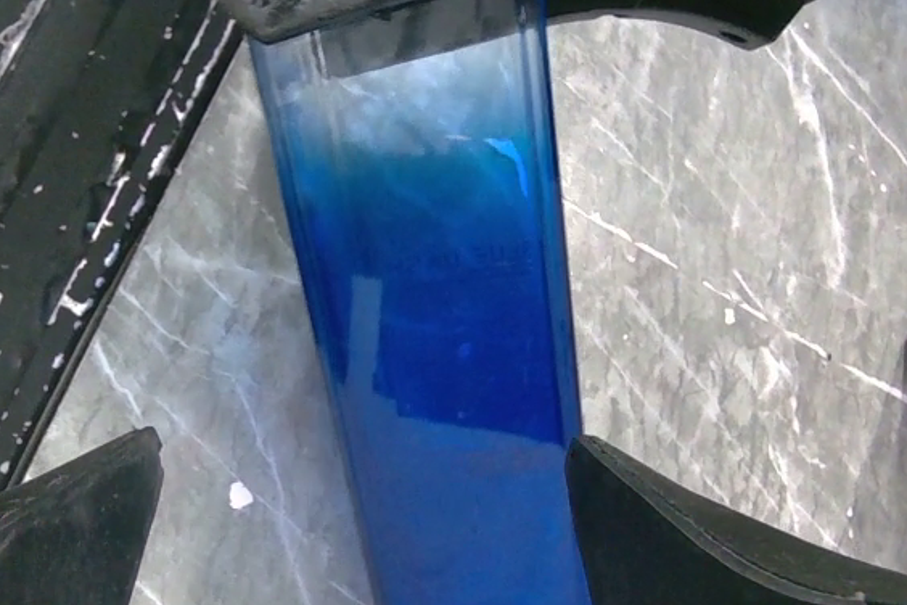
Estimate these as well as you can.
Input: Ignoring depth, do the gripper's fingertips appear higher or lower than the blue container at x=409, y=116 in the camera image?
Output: lower
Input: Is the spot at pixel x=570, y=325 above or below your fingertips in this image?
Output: above
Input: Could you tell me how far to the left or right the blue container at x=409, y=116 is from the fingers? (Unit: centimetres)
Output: right: 1.0
